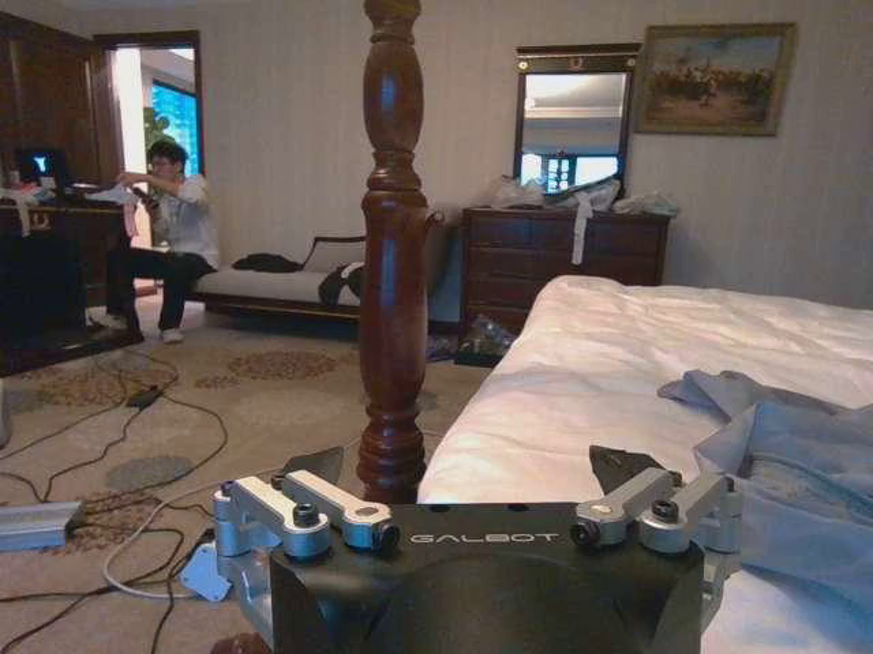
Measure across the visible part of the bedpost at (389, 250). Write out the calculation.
Real size: about 7.9 cm
Endpoints: (366, 250), (423, 251)
Size in the image = sqrt((423 - 366)^2 + (251 - 250)^2) = 57 px
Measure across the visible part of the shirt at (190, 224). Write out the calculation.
Real size: about 34.9 cm
Endpoints: (156, 231), (212, 220)
Size in the image = sqrt((212 - 156)^2 + (231 - 220)^2) = 57 px
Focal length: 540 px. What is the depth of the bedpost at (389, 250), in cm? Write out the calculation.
Depth = focal length * real size / size in the image = 540 * 7.9 / 57 = 74.8 cm
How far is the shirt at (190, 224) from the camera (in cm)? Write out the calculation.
Depth = focal length * real size / size in the image = 540 * 34.9 / 57 = 330.6 cm
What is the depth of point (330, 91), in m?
3.77
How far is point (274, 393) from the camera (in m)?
2.45
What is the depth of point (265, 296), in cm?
335.2
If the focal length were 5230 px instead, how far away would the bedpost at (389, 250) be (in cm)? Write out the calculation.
Depth = focal length * real size / size in the image = 5230 * 7.9 / 57 = 724.9 cm
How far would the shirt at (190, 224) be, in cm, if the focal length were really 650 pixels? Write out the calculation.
Depth = focal length * real size / size in the image = 650 * 34.9 / 57 = 398.0 cm
